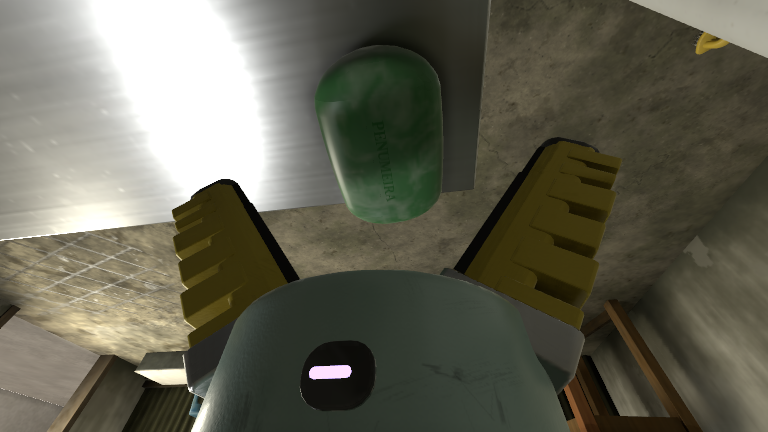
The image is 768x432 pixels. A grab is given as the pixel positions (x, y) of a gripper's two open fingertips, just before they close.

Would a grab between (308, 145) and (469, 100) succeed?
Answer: Yes

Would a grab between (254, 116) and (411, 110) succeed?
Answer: No

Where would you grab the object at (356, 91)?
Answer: [[313, 144], [462, 126]]

